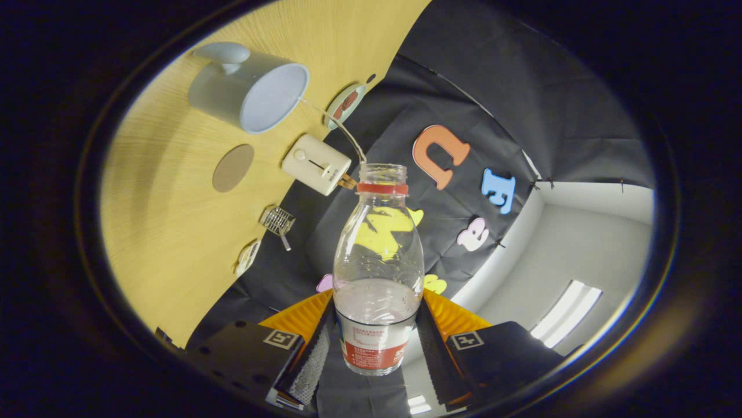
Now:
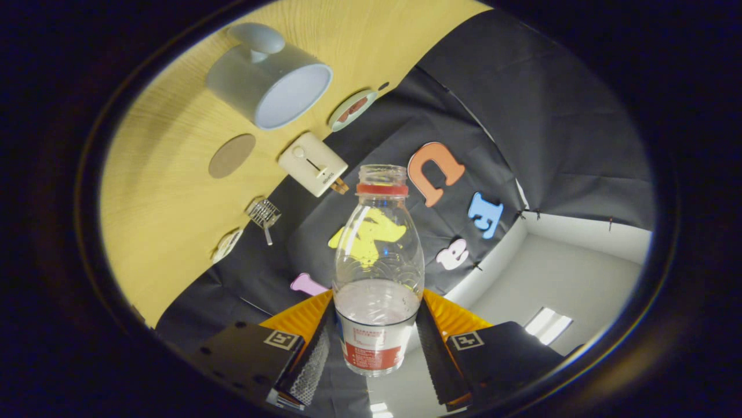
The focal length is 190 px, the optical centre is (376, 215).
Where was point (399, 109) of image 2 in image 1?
[392, 98]
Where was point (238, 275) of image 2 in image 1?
[264, 285]
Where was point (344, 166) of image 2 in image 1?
[348, 161]
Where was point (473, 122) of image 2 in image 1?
[469, 101]
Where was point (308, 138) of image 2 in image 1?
[306, 140]
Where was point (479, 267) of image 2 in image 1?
[501, 244]
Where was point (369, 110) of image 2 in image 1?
[362, 103]
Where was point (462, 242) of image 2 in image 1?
[481, 221]
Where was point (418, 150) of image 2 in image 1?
[419, 135]
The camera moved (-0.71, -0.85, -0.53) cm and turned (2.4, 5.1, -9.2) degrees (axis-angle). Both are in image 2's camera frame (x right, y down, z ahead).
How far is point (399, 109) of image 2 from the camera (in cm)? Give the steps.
In image 1: (392, 98)
Lens distortion: too large to triangulate
Depth: about 77.4 cm
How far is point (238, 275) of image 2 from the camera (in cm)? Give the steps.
In image 1: (264, 285)
Lens distortion: too large to triangulate
Depth: about 83.0 cm
